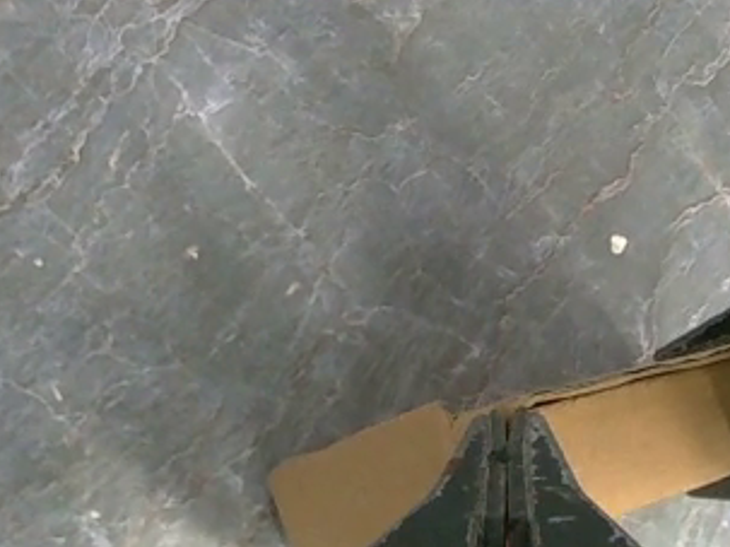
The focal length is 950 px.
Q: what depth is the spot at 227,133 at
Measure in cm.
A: 24.5 cm
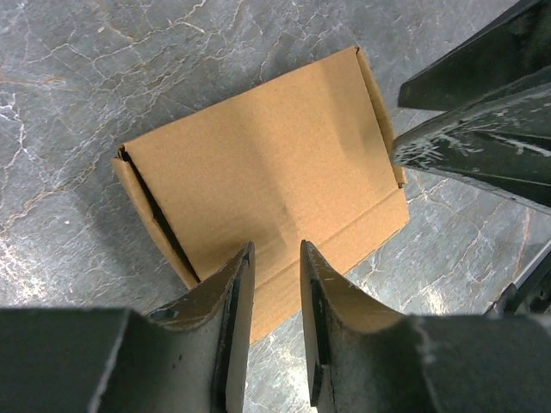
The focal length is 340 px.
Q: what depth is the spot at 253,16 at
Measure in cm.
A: 17.3 cm
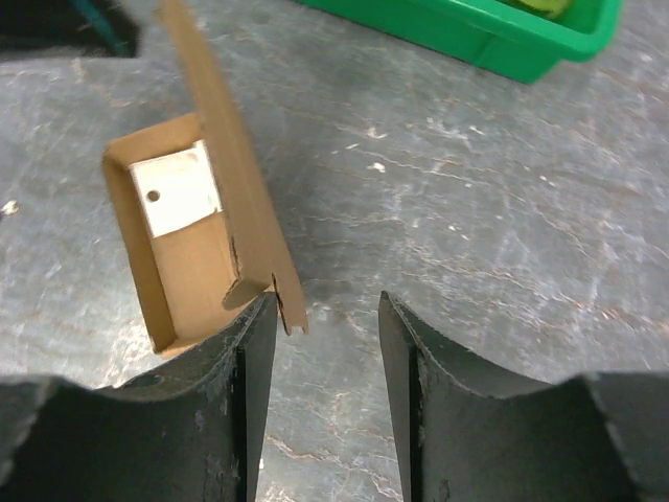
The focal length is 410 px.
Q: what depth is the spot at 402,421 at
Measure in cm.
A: 10.4 cm
